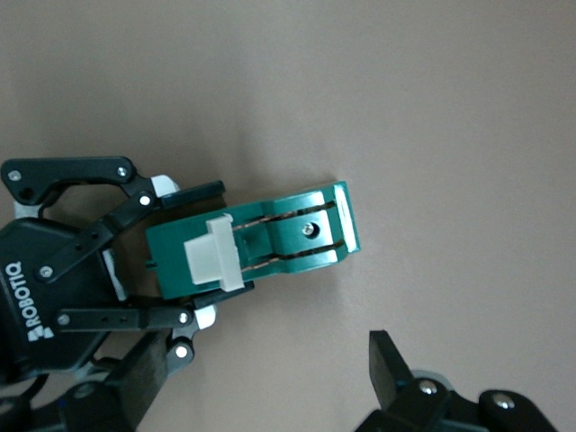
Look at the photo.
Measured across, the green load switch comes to 4 cm.
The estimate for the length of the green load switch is 12 cm.
